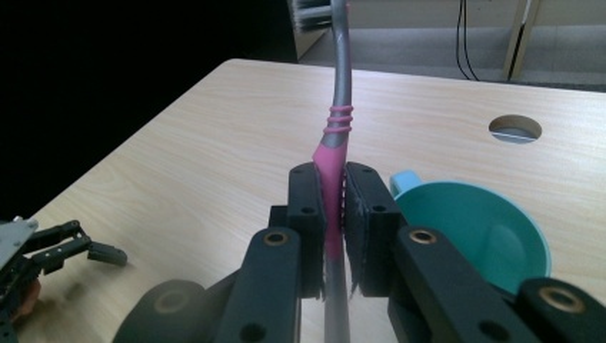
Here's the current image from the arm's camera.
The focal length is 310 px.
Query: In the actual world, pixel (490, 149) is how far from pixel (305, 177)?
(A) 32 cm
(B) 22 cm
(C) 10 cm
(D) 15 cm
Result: A
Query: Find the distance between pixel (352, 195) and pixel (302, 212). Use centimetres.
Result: 2 cm
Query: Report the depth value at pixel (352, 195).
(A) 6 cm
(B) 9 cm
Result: B
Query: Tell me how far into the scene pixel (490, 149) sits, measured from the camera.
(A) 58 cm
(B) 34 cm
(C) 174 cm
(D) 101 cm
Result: B
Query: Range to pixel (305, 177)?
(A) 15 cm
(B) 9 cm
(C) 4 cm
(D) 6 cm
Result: B
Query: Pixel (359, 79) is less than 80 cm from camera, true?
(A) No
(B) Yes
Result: B
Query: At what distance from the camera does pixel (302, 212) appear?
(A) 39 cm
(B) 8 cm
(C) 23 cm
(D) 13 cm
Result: B
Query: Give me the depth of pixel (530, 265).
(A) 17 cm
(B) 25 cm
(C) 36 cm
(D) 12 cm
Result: A
